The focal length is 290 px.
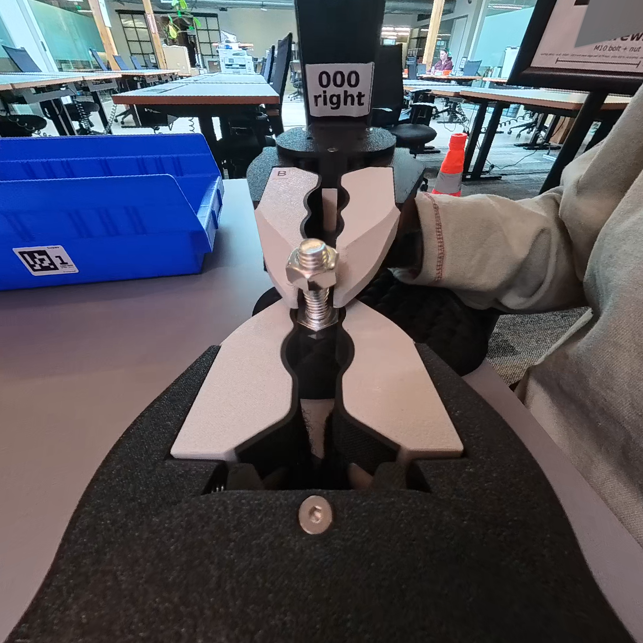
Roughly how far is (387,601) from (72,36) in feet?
26.722

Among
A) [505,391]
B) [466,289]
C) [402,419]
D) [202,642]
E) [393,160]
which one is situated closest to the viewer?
[202,642]

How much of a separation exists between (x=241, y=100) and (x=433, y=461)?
5.654ft

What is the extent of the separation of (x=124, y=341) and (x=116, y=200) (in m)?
0.120

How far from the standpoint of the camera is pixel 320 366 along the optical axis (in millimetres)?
192

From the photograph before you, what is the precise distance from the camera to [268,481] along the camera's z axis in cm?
15.7

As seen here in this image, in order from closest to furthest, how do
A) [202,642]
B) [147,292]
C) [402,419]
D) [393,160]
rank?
[202,642]
[402,419]
[393,160]
[147,292]

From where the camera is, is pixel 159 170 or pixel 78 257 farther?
pixel 159 170

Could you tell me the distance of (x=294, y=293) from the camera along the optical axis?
0.106 meters

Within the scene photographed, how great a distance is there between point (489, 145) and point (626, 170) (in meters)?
3.288

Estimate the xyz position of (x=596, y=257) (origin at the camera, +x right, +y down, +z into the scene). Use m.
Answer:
(0.198, -0.046, 0.210)

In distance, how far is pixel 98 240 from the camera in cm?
26.0

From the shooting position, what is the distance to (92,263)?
27.5cm

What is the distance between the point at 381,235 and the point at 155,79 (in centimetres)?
637.8

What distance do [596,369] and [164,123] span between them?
195.2cm

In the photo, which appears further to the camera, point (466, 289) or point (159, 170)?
point (159, 170)

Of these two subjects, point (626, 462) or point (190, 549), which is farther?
point (626, 462)

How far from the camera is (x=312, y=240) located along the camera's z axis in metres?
0.093

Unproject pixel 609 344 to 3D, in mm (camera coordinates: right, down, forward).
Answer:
(178, 14, 181)

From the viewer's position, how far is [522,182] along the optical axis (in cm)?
291.9

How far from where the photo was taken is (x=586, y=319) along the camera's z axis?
0.252 metres

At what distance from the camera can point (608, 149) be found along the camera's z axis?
216 millimetres

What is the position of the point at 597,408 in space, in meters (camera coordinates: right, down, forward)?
(0.171, 0.054, 0.183)
